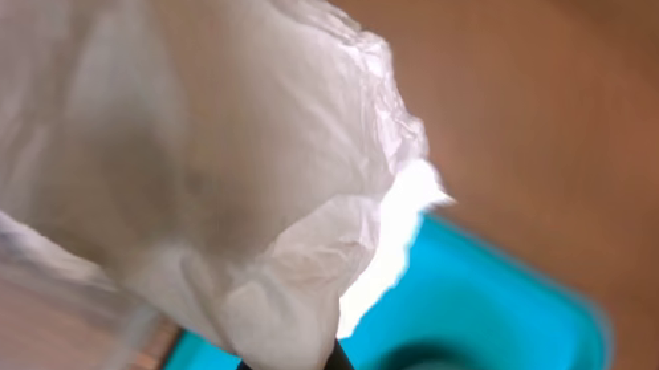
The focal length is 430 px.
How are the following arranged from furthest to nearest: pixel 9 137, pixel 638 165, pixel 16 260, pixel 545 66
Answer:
1. pixel 638 165
2. pixel 545 66
3. pixel 16 260
4. pixel 9 137

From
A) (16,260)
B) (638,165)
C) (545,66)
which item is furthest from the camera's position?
(638,165)

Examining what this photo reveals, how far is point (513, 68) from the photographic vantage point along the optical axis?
0.315m

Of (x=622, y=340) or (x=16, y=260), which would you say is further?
(x=622, y=340)

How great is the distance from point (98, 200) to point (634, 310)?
409mm

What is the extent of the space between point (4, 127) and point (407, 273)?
27.0 cm

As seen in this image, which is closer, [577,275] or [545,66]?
[545,66]

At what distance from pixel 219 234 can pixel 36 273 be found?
129 mm

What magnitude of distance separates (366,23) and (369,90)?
4.7cm

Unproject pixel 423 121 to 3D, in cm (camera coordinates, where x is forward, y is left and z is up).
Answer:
(30.6, -6.5, 4.4)

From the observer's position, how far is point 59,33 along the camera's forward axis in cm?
21.8

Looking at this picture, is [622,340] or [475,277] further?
[622,340]

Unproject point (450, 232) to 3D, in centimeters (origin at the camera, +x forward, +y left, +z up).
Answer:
(31.9, -8.6, -3.4)

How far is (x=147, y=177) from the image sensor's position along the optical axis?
0.781ft

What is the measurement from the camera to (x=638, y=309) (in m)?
0.366

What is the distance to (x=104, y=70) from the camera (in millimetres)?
224

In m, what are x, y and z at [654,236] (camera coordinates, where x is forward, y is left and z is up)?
(0.359, -0.257, -0.041)

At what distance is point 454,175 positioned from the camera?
31.6cm

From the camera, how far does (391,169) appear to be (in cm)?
29.3

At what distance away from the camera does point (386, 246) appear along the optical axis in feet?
1.001

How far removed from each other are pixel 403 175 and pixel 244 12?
0.485ft

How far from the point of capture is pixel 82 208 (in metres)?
0.235

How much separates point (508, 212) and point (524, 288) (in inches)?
2.39
